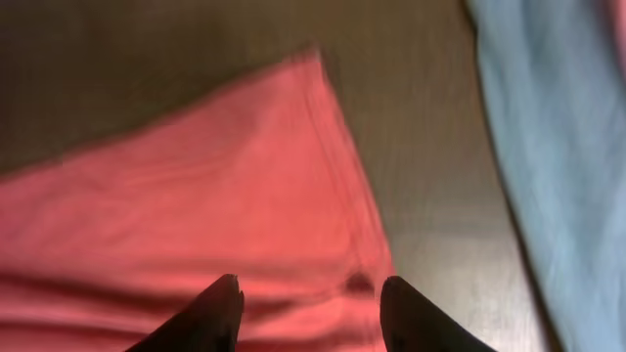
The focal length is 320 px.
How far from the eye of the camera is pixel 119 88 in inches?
8.26

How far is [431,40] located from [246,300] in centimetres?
20.3

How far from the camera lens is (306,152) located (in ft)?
0.662

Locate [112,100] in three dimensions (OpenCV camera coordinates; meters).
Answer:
(-0.132, -0.050, 0.211)

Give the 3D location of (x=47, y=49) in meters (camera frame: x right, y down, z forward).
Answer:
(-0.177, -0.085, 0.212)

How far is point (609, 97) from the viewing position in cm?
17.1

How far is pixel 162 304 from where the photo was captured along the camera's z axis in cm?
21.8

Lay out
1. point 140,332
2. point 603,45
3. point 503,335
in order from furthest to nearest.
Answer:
point 140,332 → point 503,335 → point 603,45

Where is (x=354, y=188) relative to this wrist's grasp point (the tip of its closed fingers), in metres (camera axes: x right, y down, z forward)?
(0.028, -0.027, 0.106)

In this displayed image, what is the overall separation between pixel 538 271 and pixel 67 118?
31.7cm

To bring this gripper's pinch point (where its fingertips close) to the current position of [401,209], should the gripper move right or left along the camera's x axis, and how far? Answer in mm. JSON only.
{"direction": "right", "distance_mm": 58}

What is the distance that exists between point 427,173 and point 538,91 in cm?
7.6

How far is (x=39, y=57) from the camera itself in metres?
0.213

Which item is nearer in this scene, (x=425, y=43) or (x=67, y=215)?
(x=425, y=43)

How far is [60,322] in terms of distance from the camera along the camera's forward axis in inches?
8.90

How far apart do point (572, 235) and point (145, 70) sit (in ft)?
0.921

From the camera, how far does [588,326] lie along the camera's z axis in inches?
7.11

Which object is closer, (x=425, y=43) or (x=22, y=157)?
(x=425, y=43)

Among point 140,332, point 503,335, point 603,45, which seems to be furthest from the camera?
point 140,332

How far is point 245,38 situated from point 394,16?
0.093 metres

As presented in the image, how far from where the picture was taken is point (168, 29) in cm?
20.4

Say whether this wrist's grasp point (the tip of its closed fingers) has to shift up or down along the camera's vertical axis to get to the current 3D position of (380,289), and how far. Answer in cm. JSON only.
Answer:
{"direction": "down", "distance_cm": 3.9}

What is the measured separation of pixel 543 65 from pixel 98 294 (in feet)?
1.051

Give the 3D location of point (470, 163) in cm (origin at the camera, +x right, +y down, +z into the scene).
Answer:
(9.8, -0.7, 19.4)

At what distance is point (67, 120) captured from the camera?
21.5 centimetres

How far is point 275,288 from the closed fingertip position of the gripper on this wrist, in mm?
125
